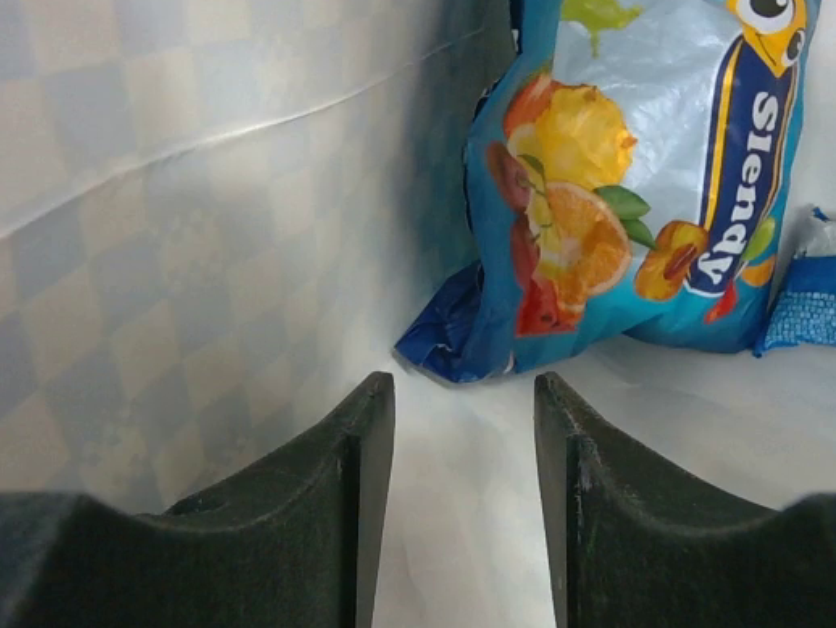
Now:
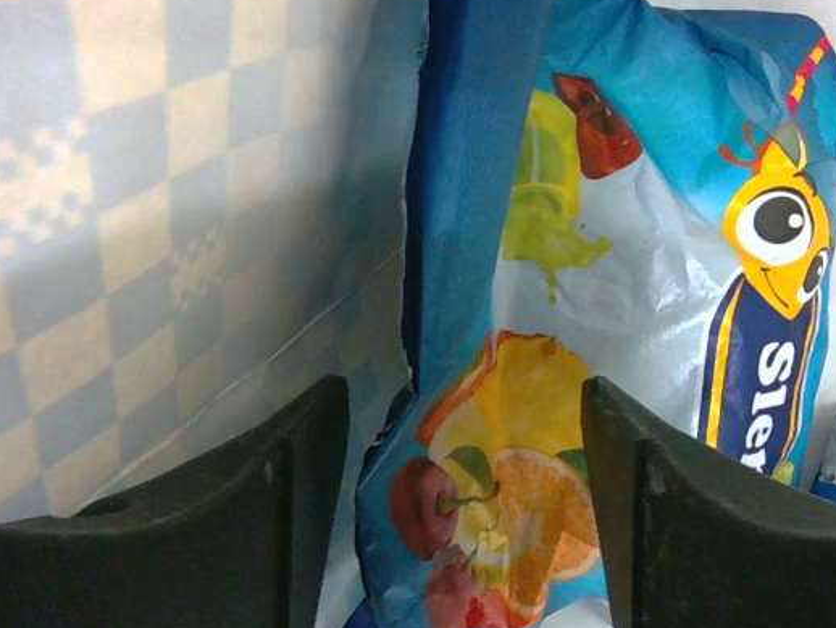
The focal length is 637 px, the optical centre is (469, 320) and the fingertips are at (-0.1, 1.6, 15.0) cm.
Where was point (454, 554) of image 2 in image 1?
[526, 224]
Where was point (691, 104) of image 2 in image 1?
out of view
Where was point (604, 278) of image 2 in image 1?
[636, 37]
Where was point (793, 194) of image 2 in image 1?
out of view
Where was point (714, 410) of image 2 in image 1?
[718, 143]
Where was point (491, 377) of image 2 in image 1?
[546, 115]
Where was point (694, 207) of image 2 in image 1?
out of view
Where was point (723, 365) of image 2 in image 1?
[726, 105]
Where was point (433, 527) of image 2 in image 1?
[514, 191]
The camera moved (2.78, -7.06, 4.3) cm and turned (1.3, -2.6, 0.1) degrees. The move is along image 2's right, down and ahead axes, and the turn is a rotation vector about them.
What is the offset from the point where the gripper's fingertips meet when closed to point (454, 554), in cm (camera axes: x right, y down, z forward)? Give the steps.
Same point in image 1: (526, 224)
Lens distortion: small
With the camera's turn undone = (526, 224) rotated by (-1.3, 2.6, -0.1) degrees = (555, 238)
Shift in y = 238 - 554 = -316 px
Pixels from centre = 238 - 320 = -82 px
Depth = (focal length × move down - pixels from centre × move ahead) / shift = (637 × (-7.06) - (-82) × 4.3) / (-316) = (-4497.22 - (-352.6)) / (-316) = -4144.62 / (-316) = 13.1 cm
Right of the camera = (x - centre x) × depth / focal length = (454 - 469) × 13.1 / 637 = -0.3 cm
Down from the camera = (y - centre y) × depth / focal length = (554 - 320) × 13.1 / 637 = 4.8 cm
From the fingertips = (right, down, depth) - fingertips = (-0.3, 4.8, 13.1) - (-0.1, 1.6, 15.0) = (-0.2, 3.2, -1.9) cm
Would the fingertips close on that exact spot? maybe
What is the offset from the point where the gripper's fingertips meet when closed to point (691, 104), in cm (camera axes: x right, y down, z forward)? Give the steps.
Same point in image 1: out of view, so can't triangulate
Depth by eye ≈ 14.2 cm
Right of the camera = (x - centre x) × depth / focal length = (691 - 469) × 14.2 / 637 = 4.9 cm
Down from the camera = (y - centre y) × depth / focal length = (104 - 320) × 14.2 / 637 = -4.8 cm
From the fingertips = (right, down, depth) - fingertips = (4.9, -4.8, 14.2) - (-0.1, 1.6, 15.0) = (5.0, -6.4, -0.8) cm
Would the fingertips close on that exact spot? no
